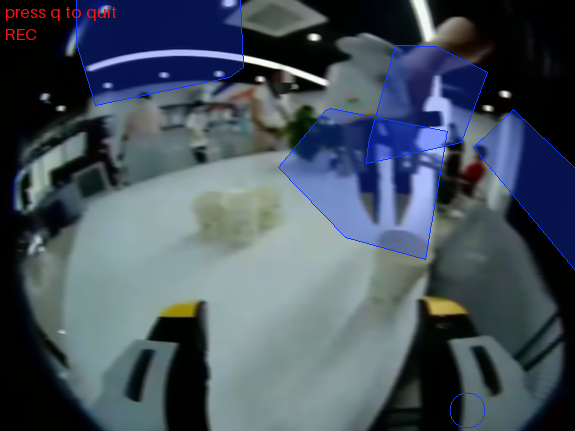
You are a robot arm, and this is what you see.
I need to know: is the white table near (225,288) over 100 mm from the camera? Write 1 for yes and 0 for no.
1
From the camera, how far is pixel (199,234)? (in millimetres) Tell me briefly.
Pixel (199,234) sits about 370 mm away.
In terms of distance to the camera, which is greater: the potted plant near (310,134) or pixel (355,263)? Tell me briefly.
The potted plant near (310,134), by depth.
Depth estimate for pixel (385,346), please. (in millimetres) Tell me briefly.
It's about 182 mm away.
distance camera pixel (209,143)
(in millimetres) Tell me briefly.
That's 2198 mm.
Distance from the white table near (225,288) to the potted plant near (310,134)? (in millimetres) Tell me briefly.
711 mm or so.
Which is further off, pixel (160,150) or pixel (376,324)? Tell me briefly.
My answer is pixel (160,150).
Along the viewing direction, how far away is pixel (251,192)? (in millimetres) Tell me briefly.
I'd say 375 mm.
